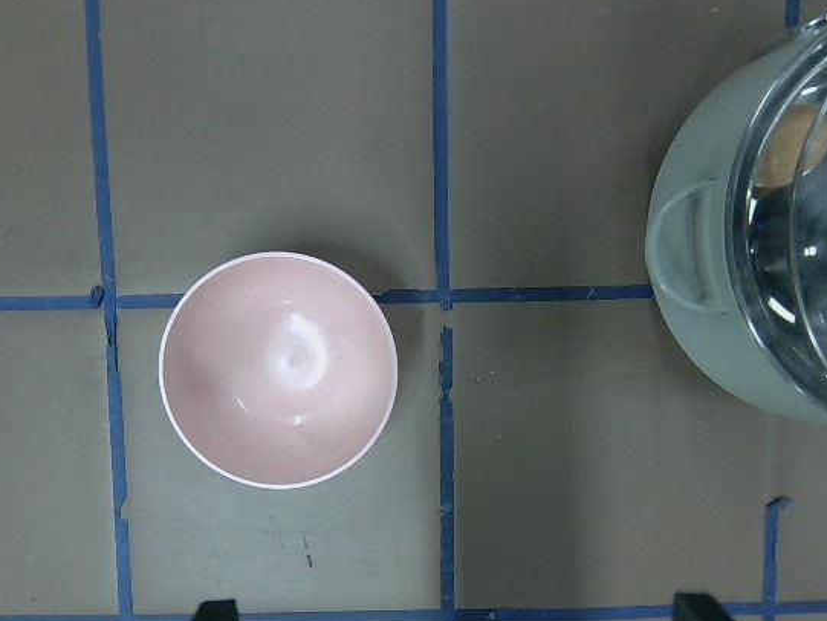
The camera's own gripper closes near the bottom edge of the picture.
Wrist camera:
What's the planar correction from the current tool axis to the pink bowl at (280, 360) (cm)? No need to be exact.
Left: 10 centimetres, then up: 2 centimetres
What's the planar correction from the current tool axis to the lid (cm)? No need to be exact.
Right: 25 centimetres, then up: 10 centimetres
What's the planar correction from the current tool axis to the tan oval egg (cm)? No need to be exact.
Right: 22 centimetres, then up: 15 centimetres
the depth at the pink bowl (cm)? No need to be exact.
Roughly 50 centimetres
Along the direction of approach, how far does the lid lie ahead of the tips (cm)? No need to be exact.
Roughly 32 centimetres
